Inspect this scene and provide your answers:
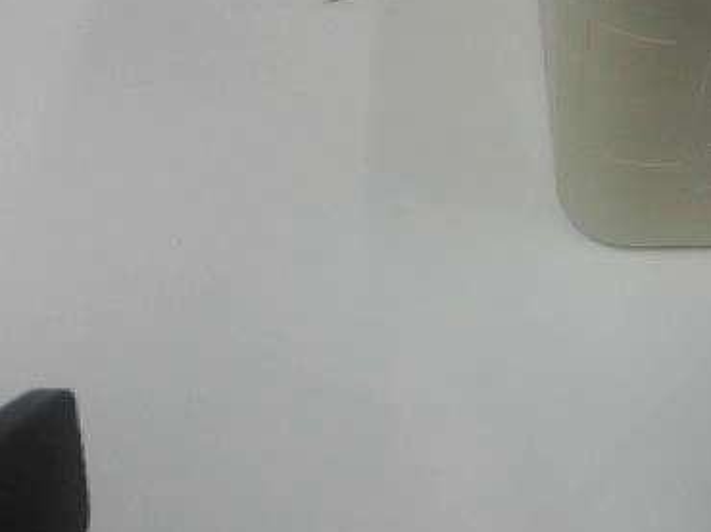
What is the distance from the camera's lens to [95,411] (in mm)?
404

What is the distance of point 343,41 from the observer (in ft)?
1.703

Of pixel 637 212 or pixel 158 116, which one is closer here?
pixel 637 212

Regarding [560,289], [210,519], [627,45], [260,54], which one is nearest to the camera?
[627,45]

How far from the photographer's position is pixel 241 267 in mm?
439

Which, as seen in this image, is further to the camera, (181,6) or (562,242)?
(181,6)

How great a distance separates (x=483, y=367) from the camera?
1.306ft

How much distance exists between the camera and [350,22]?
0.528 m

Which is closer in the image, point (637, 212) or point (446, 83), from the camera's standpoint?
point (637, 212)

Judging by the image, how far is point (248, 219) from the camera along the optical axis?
454 mm

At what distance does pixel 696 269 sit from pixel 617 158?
0.262ft

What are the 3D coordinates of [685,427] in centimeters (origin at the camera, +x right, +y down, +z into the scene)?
(13.0, 6.4, 37.4)

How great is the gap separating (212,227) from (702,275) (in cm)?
22.3

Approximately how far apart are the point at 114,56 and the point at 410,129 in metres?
0.169

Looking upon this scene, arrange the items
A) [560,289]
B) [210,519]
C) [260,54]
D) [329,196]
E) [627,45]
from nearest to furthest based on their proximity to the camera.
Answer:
[627,45]
[210,519]
[560,289]
[329,196]
[260,54]

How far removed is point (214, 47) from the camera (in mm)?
524

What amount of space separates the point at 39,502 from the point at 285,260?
327mm

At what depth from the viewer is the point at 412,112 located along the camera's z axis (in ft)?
1.591

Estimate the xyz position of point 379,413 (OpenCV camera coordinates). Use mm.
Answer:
(10, 59, 391)

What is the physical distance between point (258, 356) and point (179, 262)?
0.064 metres

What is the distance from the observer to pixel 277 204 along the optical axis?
0.458m

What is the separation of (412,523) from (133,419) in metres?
0.120

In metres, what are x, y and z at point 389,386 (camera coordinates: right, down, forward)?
(0.014, 0.049, 0.397)
